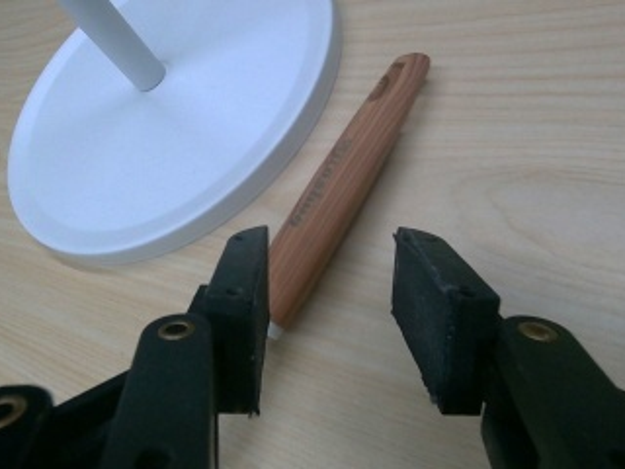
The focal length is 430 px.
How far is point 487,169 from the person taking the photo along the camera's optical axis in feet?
0.495

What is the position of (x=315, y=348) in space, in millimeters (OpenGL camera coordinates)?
(1, -40, -147)

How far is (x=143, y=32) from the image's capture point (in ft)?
0.813

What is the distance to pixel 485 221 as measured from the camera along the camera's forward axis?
0.472 feet

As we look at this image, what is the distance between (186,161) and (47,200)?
0.088 m

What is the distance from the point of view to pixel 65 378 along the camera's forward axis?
18.1cm

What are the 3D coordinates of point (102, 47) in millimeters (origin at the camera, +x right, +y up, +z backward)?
(-102, 91, -201)

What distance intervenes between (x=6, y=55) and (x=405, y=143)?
34.7 cm

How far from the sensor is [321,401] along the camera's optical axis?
14.0cm

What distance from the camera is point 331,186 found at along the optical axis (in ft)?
0.488

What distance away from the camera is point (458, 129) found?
0.529ft

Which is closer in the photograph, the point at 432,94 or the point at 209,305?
the point at 209,305

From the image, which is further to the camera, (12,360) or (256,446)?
(12,360)

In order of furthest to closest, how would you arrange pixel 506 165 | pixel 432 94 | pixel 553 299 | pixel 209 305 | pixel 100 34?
pixel 100 34 → pixel 432 94 → pixel 506 165 → pixel 553 299 → pixel 209 305

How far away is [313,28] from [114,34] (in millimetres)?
94

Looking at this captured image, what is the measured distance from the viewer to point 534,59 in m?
0.161

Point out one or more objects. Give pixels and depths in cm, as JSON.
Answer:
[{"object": "whisk handle", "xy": [342, 186], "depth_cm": 14.9}]

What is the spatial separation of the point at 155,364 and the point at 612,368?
0.119 metres
